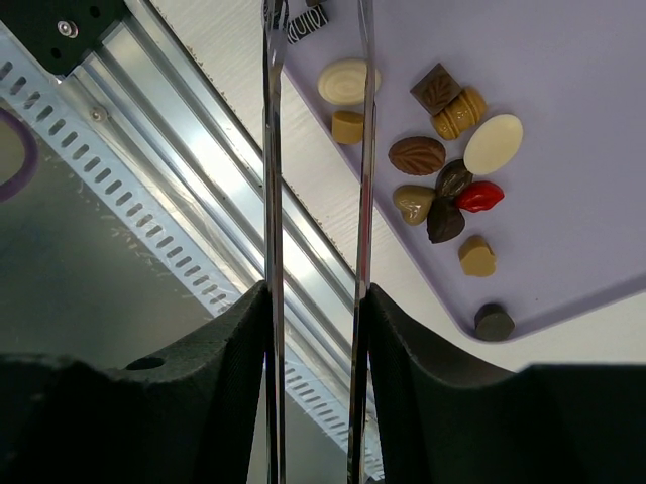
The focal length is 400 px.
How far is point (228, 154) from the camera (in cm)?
27.9
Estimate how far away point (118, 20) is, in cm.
23.9
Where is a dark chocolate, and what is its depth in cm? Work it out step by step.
Location: (445, 221)
Endpoints: (446, 199), (446, 240)
Size in pixels = 240 - 199 = 41 px
Real size ≈ 2.8 cm
Distance = focal length * real size / size in pixels = 400 * 2.8 / 41 = 27.3 cm
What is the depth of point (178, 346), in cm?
8.7
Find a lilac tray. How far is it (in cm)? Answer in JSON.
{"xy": [559, 65], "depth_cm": 22.7}
